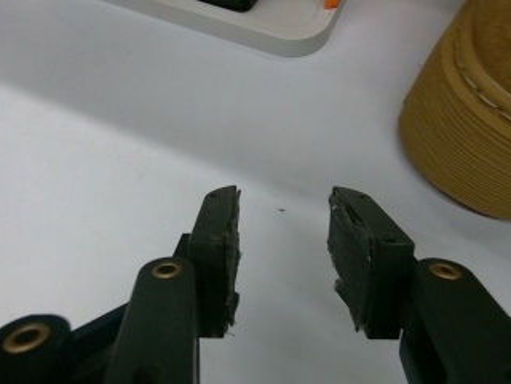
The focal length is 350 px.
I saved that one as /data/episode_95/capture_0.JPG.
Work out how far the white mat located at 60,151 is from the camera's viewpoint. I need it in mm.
166 mm

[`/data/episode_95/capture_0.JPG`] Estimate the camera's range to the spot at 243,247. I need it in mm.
147 mm

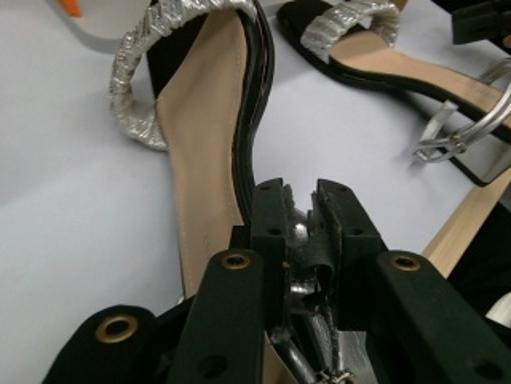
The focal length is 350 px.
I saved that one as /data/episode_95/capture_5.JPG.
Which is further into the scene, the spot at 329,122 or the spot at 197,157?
the spot at 329,122

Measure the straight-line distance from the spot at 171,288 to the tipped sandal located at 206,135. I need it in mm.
77 mm

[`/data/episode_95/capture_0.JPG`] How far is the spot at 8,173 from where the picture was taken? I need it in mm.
161 mm

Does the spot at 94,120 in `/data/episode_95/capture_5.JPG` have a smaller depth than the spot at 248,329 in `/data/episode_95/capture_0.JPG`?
no

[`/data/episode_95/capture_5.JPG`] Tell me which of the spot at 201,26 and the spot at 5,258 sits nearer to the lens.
the spot at 5,258

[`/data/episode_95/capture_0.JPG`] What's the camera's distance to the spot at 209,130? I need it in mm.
170 mm

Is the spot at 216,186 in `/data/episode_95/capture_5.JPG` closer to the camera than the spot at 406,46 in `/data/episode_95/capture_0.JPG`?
yes

